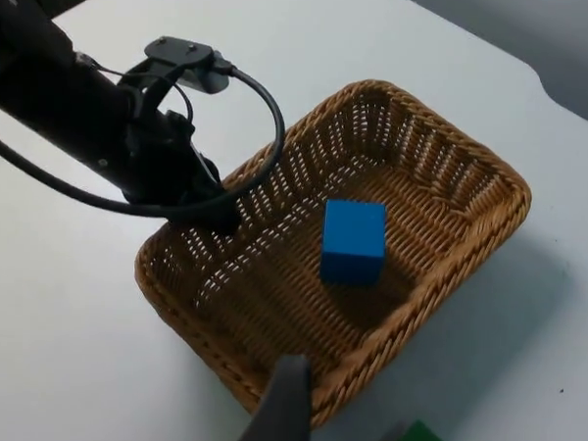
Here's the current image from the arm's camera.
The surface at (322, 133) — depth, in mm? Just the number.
565
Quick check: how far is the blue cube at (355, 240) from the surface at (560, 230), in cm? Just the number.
21.1
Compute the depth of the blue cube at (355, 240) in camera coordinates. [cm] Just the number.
48.2
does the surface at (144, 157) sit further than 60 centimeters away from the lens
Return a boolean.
false
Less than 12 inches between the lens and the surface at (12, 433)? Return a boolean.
false
